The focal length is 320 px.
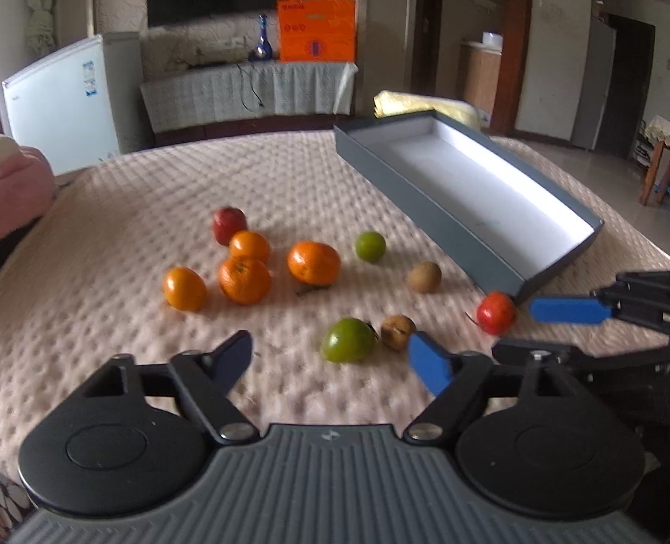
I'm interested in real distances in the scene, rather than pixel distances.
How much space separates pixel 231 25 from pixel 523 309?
2216 millimetres

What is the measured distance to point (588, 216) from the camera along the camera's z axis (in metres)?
0.273

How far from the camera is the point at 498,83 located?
217.2cm

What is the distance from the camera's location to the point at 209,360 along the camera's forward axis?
9.8 centimetres

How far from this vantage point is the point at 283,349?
0.205 metres

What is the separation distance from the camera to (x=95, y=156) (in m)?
1.336

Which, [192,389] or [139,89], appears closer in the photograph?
[192,389]

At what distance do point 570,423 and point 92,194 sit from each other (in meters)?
0.555

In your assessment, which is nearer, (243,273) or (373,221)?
(243,273)

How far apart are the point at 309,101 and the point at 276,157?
1.379 meters

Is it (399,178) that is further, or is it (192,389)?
(399,178)

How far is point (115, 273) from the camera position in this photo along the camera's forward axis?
252mm

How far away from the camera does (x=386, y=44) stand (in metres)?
1.716

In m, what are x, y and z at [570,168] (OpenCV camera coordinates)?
(1.940, -0.830, 1.993)

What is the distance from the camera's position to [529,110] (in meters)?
2.144

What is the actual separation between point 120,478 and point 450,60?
12.849ft

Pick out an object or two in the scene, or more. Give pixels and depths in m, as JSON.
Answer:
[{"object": "dark red fruit", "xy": [228, 224], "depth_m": 0.274}, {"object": "pink quilted cloth", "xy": [118, 259], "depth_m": 0.268}]

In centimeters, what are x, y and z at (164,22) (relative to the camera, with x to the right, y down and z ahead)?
(-108.6, -158.6, 133.5)
